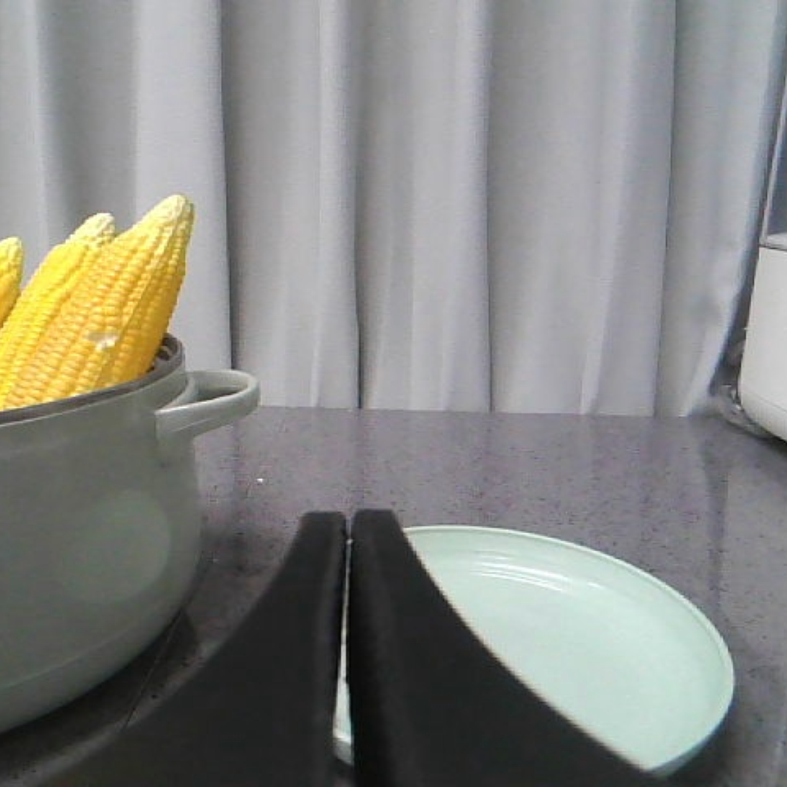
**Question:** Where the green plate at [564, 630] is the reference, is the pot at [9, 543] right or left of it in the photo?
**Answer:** left

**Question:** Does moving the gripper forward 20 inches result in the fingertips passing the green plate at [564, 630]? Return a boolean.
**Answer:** true

